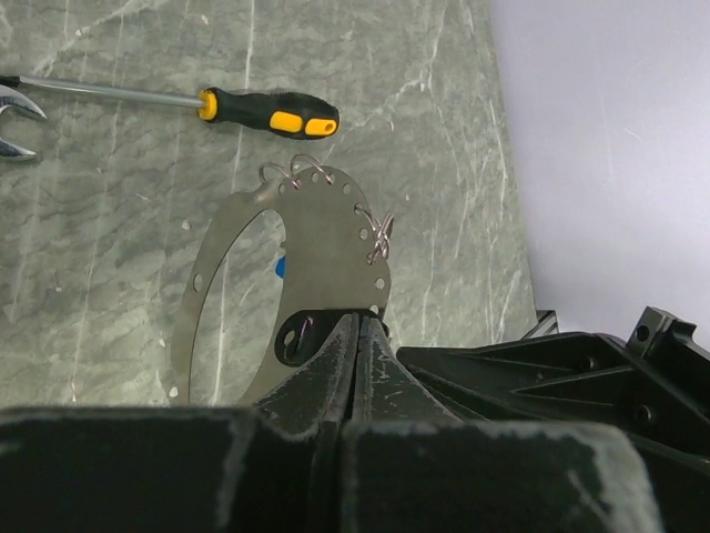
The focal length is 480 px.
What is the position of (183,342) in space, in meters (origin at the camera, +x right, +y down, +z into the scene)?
(-0.098, 0.044, 0.281)

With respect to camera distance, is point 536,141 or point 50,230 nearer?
point 50,230

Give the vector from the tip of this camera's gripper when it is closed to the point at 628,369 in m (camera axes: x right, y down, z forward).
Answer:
(0.091, 0.017, 0.008)

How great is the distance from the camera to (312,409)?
0.078 meters

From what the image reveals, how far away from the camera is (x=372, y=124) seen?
1.373ft

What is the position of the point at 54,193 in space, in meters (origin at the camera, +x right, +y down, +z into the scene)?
(-0.145, -0.035, 0.238)

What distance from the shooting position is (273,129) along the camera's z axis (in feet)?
1.042

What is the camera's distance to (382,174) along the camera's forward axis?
1.393ft

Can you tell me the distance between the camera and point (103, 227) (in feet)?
0.831

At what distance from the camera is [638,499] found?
0.029m

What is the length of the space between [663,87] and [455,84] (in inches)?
10.23

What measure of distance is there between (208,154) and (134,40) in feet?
0.233

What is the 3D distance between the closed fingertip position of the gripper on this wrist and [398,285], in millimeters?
287

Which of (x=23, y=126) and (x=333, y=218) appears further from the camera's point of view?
(x=23, y=126)

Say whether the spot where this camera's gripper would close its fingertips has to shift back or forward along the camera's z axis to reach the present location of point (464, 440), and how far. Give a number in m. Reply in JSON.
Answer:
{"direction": "back", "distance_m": 0.117}

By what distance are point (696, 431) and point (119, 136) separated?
0.285 metres

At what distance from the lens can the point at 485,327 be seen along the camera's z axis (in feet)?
1.808

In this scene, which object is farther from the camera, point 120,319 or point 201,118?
point 201,118

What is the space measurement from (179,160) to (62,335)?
11.4cm

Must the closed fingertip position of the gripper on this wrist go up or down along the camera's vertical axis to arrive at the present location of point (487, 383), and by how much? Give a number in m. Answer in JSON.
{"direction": "down", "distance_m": 0.020}

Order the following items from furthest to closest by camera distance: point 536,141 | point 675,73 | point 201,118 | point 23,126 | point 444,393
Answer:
point 536,141
point 675,73
point 201,118
point 23,126
point 444,393

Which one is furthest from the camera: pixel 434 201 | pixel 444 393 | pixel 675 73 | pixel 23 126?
pixel 675 73

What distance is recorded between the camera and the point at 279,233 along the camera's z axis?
33.7cm

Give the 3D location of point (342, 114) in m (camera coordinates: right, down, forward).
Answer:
(-0.010, -0.123, 0.392)

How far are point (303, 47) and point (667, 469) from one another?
35.1cm

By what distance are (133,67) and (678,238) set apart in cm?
61.8

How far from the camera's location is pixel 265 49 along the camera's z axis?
337mm
